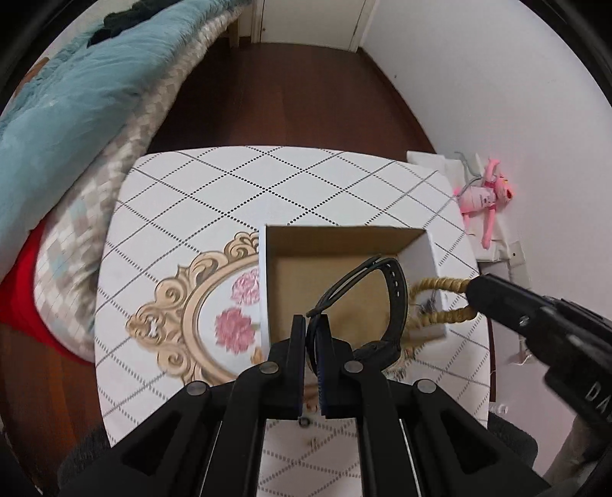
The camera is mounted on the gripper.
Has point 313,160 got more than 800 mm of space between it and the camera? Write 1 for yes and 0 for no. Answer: 0
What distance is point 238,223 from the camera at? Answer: The depth is 27.3 cm.
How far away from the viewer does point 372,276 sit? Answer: Somewhere near 27.2 cm.
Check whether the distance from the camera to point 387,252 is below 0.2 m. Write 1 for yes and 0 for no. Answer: 0
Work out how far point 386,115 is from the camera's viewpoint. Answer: Close to 112.4 cm.
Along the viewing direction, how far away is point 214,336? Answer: 22.7 cm.
